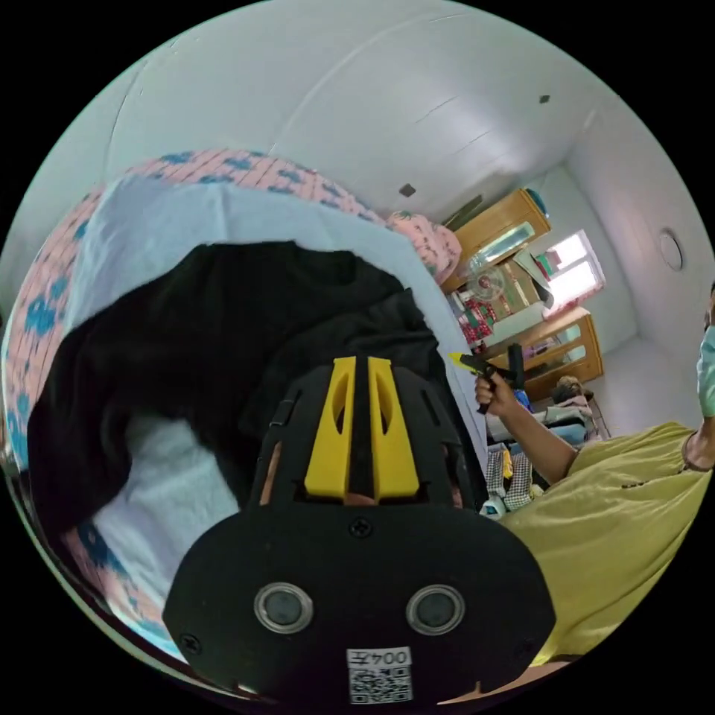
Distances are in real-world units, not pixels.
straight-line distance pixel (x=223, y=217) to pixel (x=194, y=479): 0.559 m
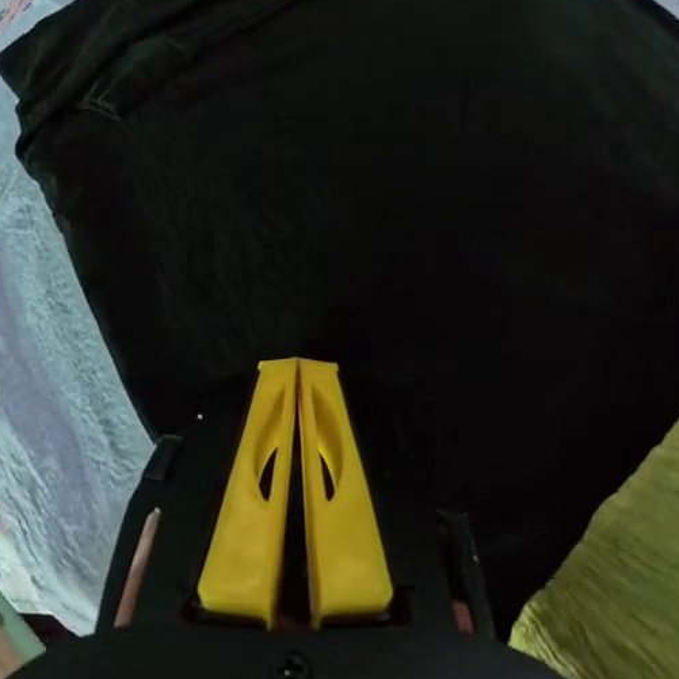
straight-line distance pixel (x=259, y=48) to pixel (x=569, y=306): 0.366 m
